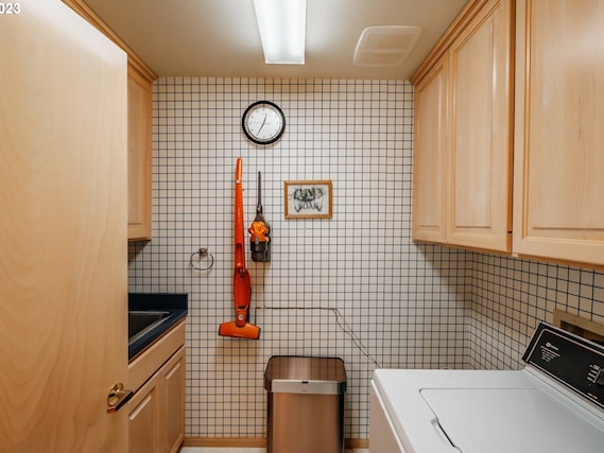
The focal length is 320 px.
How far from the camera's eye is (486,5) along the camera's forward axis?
3.66 ft

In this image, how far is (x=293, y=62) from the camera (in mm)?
1596

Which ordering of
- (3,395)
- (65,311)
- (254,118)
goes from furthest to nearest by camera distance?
1. (254,118)
2. (65,311)
3. (3,395)

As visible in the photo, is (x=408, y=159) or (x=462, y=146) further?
(x=408, y=159)

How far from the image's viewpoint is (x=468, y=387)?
1.03 meters

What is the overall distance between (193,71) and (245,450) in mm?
2301

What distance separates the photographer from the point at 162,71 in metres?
1.88

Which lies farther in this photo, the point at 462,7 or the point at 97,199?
the point at 462,7

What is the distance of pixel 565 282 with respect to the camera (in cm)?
122

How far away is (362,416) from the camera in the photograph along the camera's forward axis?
195 cm

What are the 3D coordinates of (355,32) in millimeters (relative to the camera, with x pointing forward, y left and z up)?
(1430, -243, 886)

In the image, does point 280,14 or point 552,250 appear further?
point 280,14

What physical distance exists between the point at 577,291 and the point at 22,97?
5.81 feet

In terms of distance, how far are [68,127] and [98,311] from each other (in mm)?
487

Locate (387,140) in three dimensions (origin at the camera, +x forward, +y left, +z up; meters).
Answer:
(1.94, -0.53, 0.53)

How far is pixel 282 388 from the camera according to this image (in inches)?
66.8

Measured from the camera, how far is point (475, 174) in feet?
3.95

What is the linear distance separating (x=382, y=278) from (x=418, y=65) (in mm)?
1250

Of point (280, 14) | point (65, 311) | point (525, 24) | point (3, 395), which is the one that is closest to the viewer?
point (3, 395)

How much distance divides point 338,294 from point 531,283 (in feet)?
3.30

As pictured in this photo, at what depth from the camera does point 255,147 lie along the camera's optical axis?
1940 millimetres

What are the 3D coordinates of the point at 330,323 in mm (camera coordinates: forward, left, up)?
(1970, -181, -605)

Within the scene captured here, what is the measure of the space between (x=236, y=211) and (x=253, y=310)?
2.04ft
